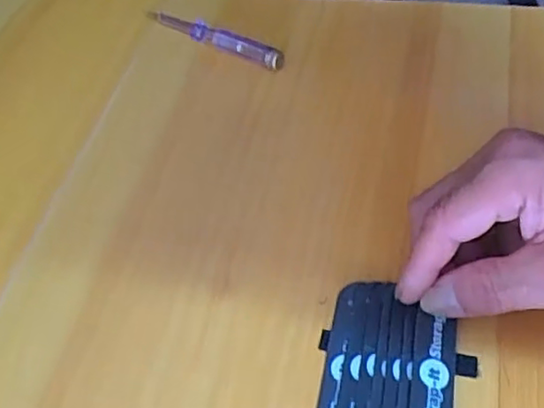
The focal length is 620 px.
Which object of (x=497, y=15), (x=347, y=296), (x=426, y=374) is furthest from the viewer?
(x=497, y=15)

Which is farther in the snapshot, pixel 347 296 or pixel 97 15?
pixel 97 15

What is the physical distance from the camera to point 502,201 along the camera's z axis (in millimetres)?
244

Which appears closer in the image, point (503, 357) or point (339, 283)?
point (503, 357)

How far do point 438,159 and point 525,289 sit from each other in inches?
10.50

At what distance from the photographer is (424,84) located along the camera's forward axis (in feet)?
1.545

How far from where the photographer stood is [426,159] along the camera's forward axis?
502mm

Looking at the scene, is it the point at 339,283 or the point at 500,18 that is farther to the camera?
the point at 500,18

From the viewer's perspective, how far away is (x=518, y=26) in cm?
42.5

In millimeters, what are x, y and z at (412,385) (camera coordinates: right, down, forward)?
(61, 78, 264)

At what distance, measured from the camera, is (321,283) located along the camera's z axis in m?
0.311

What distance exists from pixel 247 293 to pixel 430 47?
0.246 metres

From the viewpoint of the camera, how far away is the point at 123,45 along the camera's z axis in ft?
1.824

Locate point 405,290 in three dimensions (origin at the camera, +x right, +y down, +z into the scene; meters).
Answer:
(0.060, 0.039, 0.275)

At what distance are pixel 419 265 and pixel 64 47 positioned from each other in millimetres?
417

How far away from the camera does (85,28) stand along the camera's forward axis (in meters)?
0.545

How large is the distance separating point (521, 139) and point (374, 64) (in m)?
0.235

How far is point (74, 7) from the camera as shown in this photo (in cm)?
52.5

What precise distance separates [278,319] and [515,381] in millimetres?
111

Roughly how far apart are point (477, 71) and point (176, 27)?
0.221 metres

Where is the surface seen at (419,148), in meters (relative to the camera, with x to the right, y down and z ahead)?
(0.119, -0.045, 0.499)

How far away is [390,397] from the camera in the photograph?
264mm

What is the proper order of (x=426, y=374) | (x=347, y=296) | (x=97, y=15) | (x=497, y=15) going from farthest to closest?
1. (x=97, y=15)
2. (x=497, y=15)
3. (x=347, y=296)
4. (x=426, y=374)
